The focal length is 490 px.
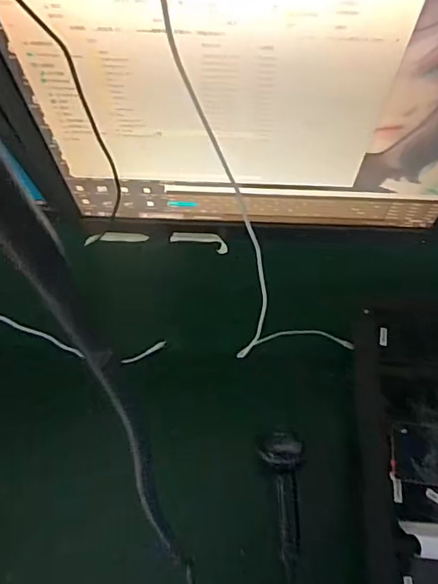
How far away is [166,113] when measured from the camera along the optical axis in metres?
0.34

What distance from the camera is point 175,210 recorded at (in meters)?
0.46

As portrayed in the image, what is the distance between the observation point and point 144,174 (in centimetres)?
41.5

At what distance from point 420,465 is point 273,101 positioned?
57.6cm

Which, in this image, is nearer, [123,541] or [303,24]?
[303,24]

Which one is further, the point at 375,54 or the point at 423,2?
the point at 375,54

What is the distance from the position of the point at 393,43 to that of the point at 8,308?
749 millimetres

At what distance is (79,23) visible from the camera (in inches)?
10.96

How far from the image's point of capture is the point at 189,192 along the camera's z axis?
43.7 cm

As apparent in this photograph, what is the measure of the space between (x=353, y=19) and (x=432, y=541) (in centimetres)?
63.4

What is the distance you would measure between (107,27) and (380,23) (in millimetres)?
159

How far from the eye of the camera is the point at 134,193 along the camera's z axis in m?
0.45

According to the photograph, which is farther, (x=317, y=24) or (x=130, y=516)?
(x=130, y=516)

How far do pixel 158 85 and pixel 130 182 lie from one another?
0.13 metres

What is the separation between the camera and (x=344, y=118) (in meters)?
0.34

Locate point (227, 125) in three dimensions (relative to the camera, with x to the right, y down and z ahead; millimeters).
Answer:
(7, -123, 349)

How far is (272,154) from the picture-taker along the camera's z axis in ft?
1.25

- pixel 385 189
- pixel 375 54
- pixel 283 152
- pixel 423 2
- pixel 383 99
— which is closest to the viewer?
pixel 423 2

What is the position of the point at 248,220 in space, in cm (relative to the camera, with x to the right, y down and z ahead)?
(2.7, -6.7, 44.1)

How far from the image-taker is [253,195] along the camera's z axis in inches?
16.57

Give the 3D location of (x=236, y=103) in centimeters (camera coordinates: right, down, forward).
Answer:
(1.2, -13.2, 33.2)

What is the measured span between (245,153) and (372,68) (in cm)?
11.6

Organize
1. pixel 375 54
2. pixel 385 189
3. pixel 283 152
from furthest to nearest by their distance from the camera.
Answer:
pixel 385 189
pixel 283 152
pixel 375 54
